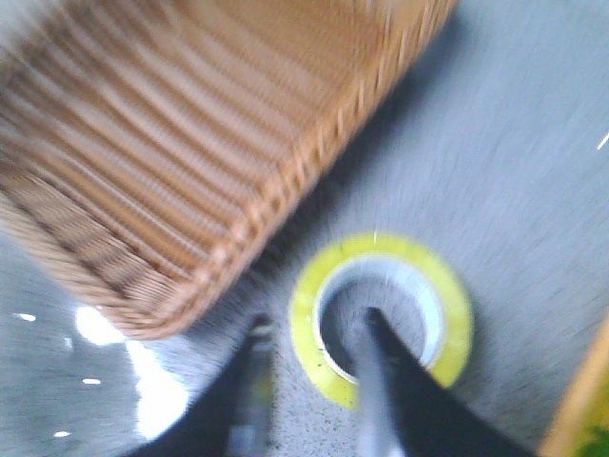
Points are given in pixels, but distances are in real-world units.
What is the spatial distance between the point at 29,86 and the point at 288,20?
8.48 inches

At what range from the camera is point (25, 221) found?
301 mm

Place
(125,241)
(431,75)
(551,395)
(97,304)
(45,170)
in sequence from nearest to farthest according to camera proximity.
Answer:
(97,304)
(551,395)
(125,241)
(45,170)
(431,75)

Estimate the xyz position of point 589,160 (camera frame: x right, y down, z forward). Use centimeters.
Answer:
(22.0, -4.6, 36.8)

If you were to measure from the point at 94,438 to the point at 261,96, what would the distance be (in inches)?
11.07

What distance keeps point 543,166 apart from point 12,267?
421 mm

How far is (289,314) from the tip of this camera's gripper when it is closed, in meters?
0.228

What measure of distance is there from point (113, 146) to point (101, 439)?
8.58 inches

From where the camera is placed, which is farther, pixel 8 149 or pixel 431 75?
pixel 431 75

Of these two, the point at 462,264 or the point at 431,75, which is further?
the point at 431,75

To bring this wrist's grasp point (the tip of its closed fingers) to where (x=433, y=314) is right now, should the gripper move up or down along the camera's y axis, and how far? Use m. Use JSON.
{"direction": "down", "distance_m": 0.032}

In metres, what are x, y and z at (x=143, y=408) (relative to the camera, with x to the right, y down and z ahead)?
(-0.113, 0.131, 0.323)

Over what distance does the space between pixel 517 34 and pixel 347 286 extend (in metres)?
0.267

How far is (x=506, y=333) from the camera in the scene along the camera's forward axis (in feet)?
1.069

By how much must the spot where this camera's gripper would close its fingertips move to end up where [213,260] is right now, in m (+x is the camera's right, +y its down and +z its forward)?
(-0.061, -0.005, 0.178)

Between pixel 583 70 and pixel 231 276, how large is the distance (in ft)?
1.114

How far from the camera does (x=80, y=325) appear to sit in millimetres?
345

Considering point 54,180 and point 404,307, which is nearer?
point 404,307

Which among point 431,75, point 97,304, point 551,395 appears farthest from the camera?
point 431,75

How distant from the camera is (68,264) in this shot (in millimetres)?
289

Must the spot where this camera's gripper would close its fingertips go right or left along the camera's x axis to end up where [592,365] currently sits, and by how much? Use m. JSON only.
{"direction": "right", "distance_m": 0.154}

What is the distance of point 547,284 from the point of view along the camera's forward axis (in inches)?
13.22

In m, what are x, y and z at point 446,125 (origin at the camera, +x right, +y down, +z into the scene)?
(0.114, -0.077, 0.386)

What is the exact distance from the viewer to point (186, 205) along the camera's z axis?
1.178 feet

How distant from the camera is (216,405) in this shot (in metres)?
0.076

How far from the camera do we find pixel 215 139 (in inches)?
14.92

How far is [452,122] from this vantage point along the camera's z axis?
0.387 metres
